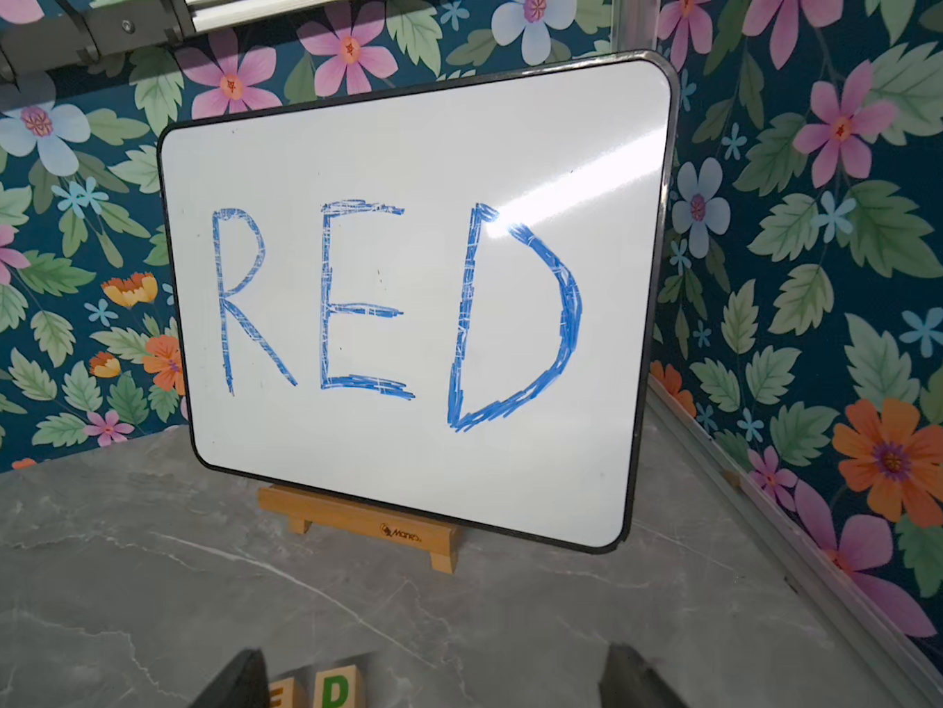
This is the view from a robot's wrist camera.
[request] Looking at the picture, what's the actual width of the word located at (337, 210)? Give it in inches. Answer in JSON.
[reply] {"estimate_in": 3.3}
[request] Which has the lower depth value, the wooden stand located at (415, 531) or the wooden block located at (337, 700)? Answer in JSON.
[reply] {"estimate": "wooden block"}
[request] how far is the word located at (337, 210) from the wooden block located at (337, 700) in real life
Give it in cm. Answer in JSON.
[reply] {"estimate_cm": 32.7}
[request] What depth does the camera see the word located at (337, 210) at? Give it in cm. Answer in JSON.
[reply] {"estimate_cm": 35.5}
